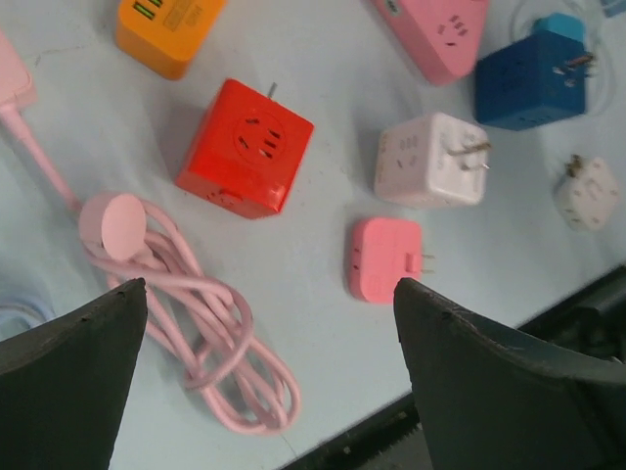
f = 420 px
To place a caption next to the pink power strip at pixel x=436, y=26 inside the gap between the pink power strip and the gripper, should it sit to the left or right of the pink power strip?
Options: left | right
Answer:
left
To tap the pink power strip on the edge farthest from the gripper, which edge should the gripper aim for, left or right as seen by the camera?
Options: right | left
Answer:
right
